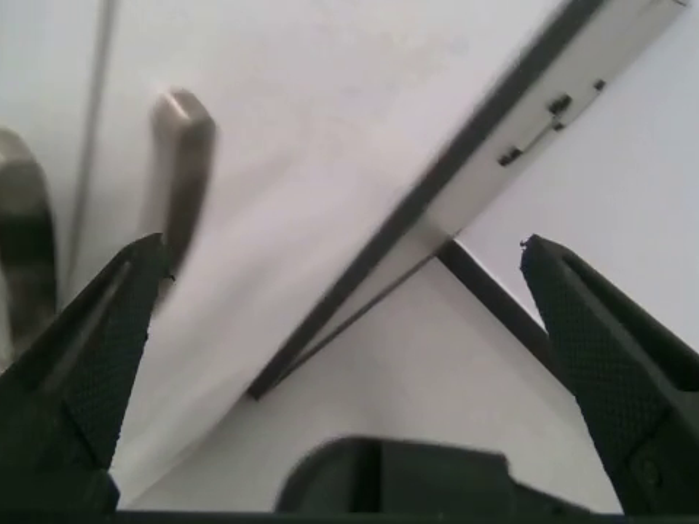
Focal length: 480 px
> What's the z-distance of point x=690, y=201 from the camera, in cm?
88.2 cm.
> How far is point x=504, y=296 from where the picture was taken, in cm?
114.4 cm.
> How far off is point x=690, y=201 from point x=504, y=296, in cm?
40.2 cm.
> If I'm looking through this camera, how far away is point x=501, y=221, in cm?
107.7 cm.
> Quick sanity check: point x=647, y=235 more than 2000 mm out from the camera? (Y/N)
N.
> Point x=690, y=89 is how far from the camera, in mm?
813 mm.
